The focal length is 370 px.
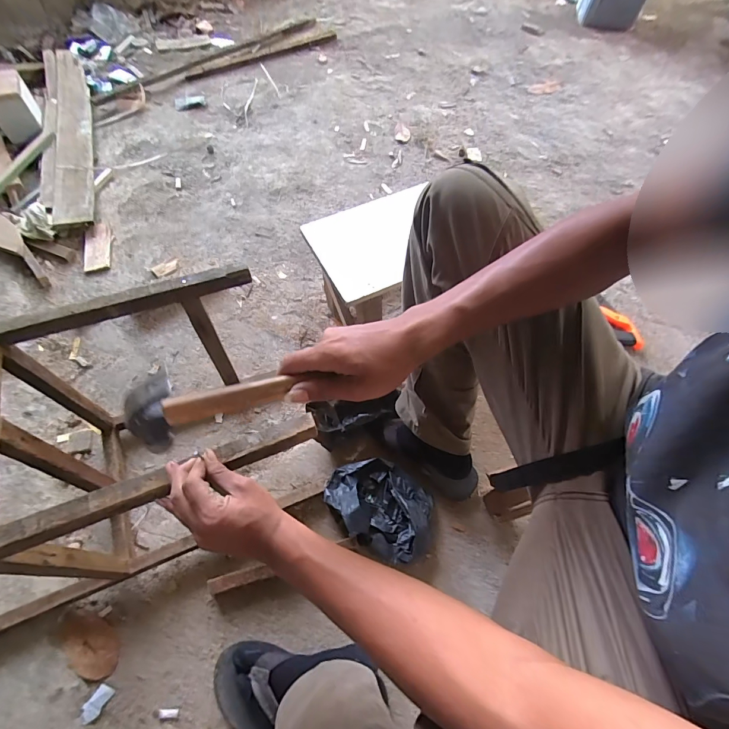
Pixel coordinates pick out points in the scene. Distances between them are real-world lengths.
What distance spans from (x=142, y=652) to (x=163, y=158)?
52.13 inches

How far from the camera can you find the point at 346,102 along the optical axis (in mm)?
1382

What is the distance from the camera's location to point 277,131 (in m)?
1.303

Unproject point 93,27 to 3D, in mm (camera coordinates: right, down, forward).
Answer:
(-1081, -1339, 1460)

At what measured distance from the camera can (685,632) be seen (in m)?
0.229

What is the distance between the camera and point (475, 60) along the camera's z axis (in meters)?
1.589

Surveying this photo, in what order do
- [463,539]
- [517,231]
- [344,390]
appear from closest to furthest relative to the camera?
[344,390]
[517,231]
[463,539]

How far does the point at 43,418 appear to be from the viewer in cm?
76.4

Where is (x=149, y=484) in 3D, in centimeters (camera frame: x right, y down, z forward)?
(-23.0, 12.9, 38.8)

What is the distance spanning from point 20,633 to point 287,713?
0.467m

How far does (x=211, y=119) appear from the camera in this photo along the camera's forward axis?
130.0cm

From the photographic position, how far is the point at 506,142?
1303 mm

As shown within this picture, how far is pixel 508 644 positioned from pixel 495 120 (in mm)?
1612

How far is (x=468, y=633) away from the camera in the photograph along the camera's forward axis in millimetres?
261

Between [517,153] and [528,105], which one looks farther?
[528,105]

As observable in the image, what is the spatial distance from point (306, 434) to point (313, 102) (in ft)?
4.583

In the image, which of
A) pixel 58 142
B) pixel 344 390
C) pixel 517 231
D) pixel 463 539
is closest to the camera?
pixel 344 390

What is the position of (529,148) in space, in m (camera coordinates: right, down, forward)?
(0.564, -0.739, 1.275)

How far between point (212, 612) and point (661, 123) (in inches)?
83.30

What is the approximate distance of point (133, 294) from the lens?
1.728 feet

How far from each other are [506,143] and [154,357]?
1.322 metres

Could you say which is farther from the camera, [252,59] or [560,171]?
[252,59]

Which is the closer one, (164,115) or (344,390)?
(344,390)
